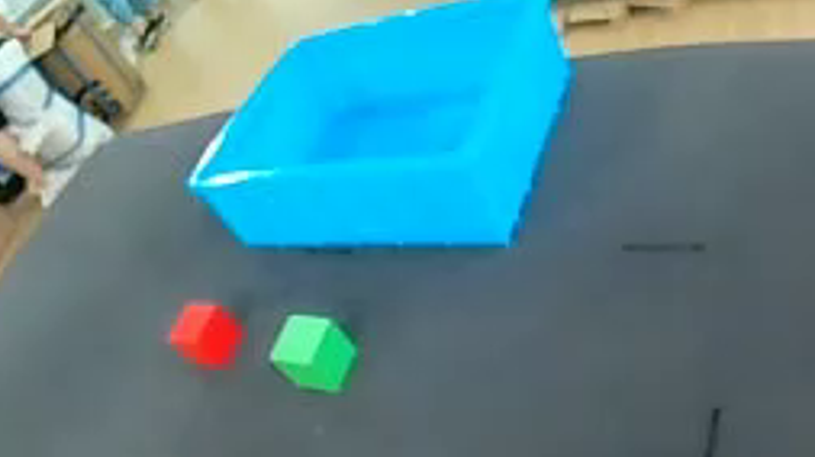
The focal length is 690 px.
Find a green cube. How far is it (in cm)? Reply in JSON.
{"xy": [314, 352], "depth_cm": 35.0}
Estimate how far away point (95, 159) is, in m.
0.758
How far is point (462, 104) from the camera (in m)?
0.496
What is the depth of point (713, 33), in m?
1.659
